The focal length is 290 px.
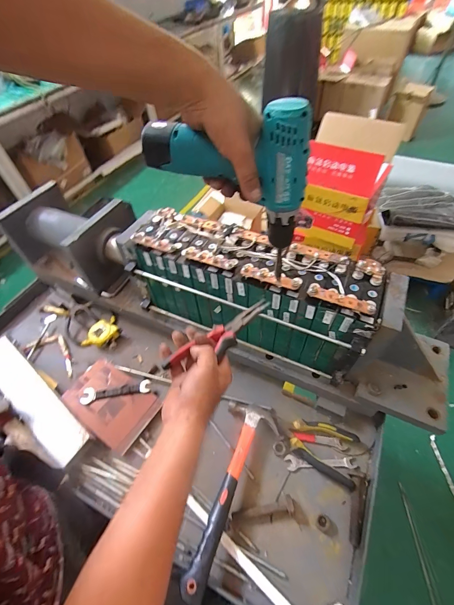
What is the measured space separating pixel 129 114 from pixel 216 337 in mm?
2627

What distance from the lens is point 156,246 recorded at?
58.1 cm

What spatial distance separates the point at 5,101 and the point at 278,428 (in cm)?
223.9

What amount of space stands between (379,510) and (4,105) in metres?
2.76

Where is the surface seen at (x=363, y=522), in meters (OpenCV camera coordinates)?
(0.251, 0.406, 0.536)

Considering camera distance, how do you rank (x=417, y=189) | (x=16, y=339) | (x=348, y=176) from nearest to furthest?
(x=16, y=339)
(x=348, y=176)
(x=417, y=189)

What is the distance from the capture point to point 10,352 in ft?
4.50

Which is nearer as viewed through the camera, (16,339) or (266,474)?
(266,474)

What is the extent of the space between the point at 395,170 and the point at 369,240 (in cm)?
56.5

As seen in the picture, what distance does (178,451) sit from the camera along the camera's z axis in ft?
1.06

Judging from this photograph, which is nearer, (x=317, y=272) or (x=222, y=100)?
(x=222, y=100)

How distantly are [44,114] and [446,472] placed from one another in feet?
9.99

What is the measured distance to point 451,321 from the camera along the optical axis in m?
1.35

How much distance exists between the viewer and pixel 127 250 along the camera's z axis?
1.952 feet

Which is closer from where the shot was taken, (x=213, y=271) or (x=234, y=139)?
(x=234, y=139)

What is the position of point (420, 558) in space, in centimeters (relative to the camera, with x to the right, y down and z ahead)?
(69.7, 92.0, 104.9)

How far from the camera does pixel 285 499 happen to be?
553 mm

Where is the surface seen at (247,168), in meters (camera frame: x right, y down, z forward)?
(0.023, -0.153, 0.327)

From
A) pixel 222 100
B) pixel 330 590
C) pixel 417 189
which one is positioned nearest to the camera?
pixel 222 100

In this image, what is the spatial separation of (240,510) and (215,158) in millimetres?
609

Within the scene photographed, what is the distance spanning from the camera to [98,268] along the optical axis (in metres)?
0.74

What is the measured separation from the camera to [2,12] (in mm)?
205

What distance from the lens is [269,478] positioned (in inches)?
23.12
